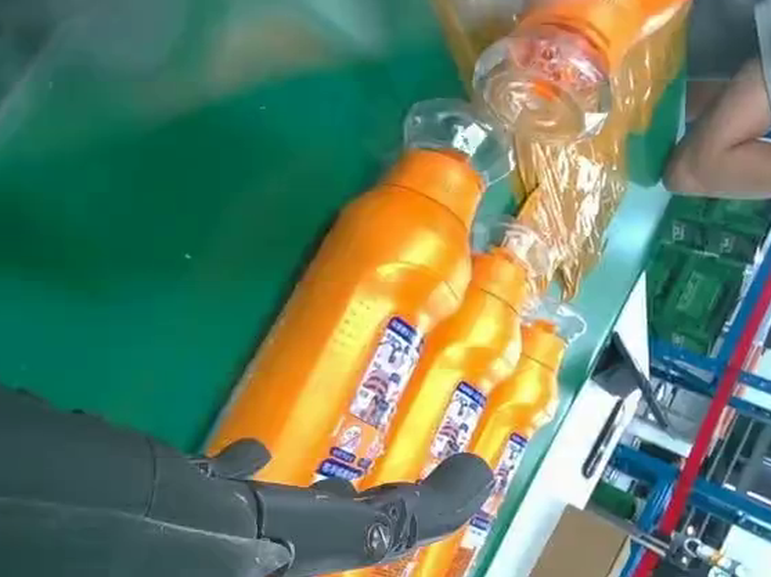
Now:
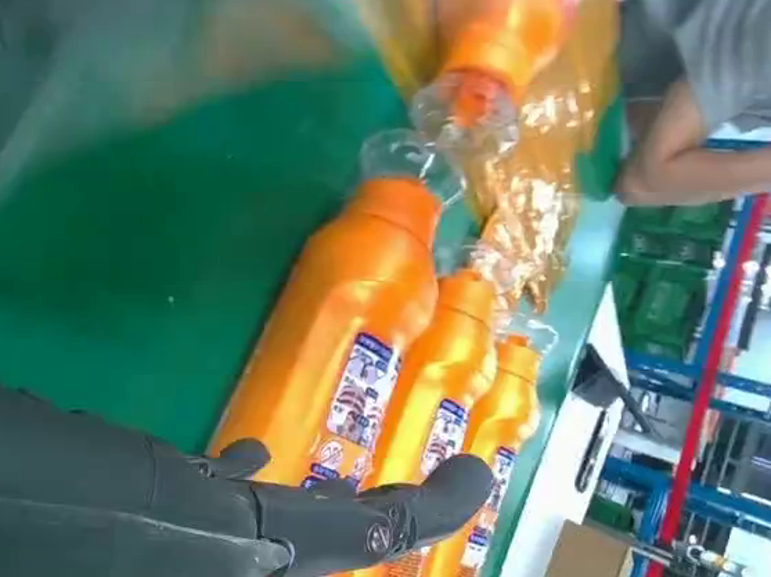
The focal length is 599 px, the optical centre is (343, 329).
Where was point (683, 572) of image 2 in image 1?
[676, 563]
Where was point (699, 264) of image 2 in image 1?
[738, 258]
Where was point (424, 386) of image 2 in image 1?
[442, 368]
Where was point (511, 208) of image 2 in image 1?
[553, 186]
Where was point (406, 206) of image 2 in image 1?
[448, 183]
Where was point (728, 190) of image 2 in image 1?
out of view
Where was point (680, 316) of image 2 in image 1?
[710, 309]
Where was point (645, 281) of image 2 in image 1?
[679, 270]
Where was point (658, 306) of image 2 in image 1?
[689, 297]
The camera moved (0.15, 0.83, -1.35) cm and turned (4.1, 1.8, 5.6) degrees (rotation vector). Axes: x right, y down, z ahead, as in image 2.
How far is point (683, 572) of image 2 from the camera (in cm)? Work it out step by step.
Same point in image 1: (676, 563)
Lens distortion: small
Without the rotation = (676, 563) rotated by (-4.1, -1.8, -5.6) degrees = (684, 576)
Shift in y = 576 - 572 = 4 px, too small to triangulate
Depth by eye ≈ 339.0 cm
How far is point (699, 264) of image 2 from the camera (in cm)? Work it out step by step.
Same point in image 1: (738, 258)
Lens distortion: small
Without the rotation = (738, 258) rotated by (-4.1, -1.8, -5.6) degrees = (702, 266)
Shift in x = 702 - 699 = 3 px, too small to triangulate
Depth by eye ≈ 255.7 cm
